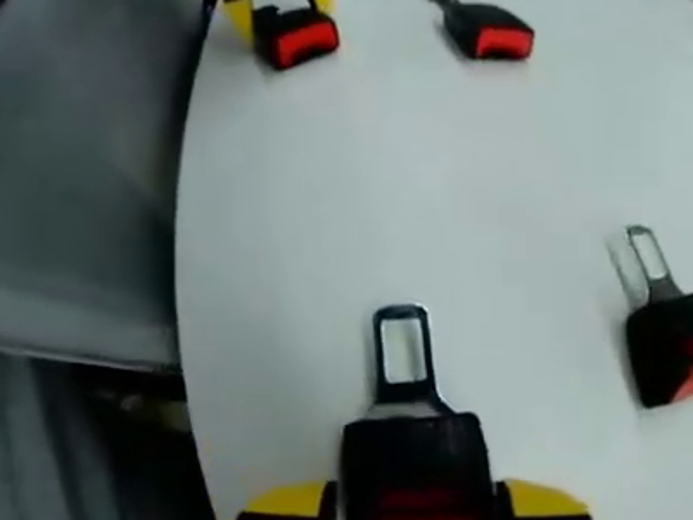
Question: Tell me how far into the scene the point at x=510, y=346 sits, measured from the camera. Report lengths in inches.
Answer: Approximately 5.3 inches.

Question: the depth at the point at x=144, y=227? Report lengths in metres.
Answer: 0.193 metres.

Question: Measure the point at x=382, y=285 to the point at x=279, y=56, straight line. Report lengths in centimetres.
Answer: Close to 18.3 centimetres.

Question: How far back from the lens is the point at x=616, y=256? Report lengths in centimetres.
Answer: I'd estimate 14.7 centimetres.

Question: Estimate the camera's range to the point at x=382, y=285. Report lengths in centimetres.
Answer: About 15.4 centimetres from the camera.

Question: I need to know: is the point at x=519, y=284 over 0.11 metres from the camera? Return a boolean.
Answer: true

